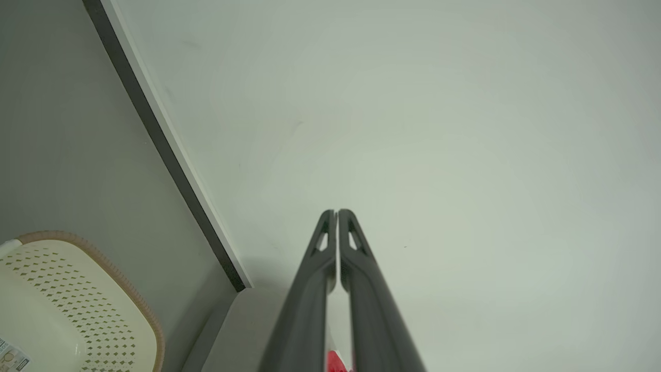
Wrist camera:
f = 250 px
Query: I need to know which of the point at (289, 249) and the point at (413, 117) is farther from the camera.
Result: the point at (289, 249)
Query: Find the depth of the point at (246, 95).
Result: about 0.556 m
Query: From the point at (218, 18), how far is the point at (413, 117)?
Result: about 0.446 m
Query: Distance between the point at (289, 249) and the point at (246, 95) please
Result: about 0.455 m
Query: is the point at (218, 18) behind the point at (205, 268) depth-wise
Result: no
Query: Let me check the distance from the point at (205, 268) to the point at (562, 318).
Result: about 1.243 m
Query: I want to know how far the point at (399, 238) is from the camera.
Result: about 0.732 m
